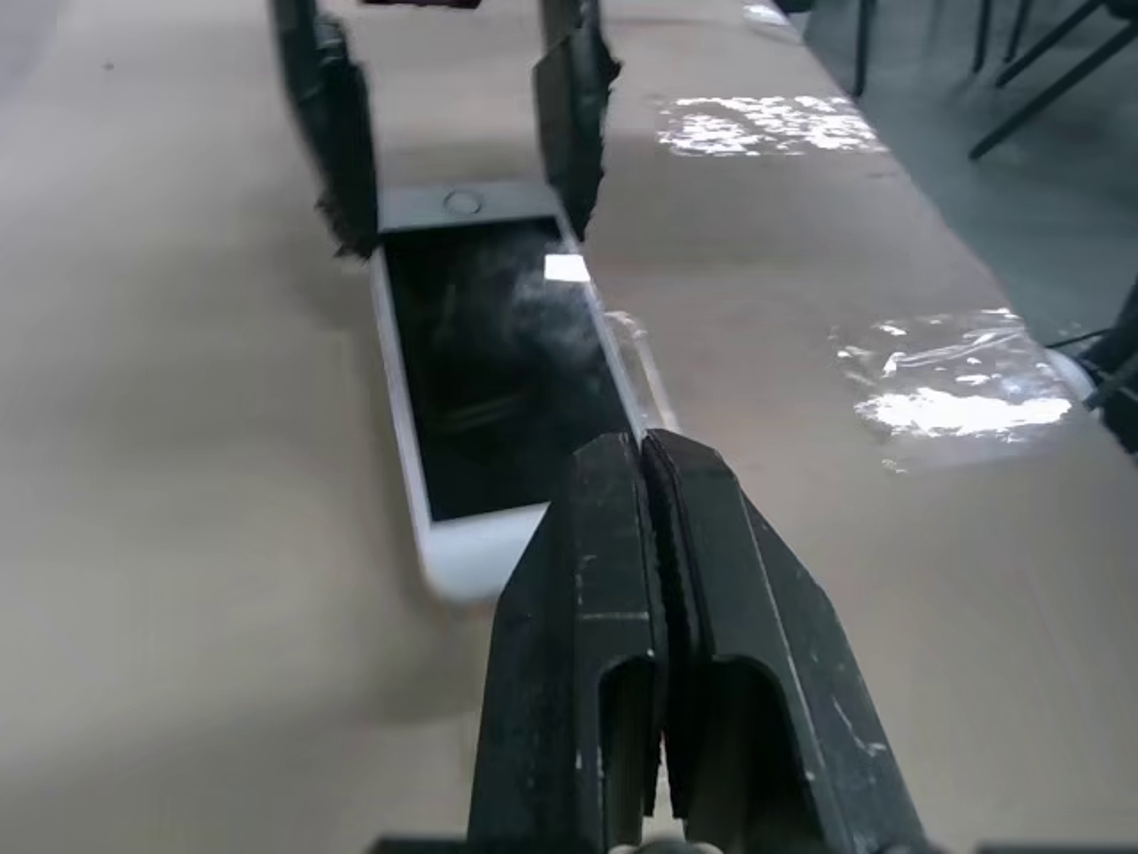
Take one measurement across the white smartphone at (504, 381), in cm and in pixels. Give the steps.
Real size: about 5.6 cm
Edges: (392, 403), (619, 360)
Apparent size = sqrt((619 - 392)^2 + (403 - 360)^2) = 231 px
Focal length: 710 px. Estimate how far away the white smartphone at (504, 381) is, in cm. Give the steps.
Depth = focal length * real size / apparent size = 710 * 5.6 / 231 = 17.2 cm
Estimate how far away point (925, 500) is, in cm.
17.6
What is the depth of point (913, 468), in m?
0.183
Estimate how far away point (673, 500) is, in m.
0.076
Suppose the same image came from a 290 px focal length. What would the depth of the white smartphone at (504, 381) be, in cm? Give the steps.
Depth = focal length * real size / apparent size = 290 * 5.6 / 231 = 7.0 cm
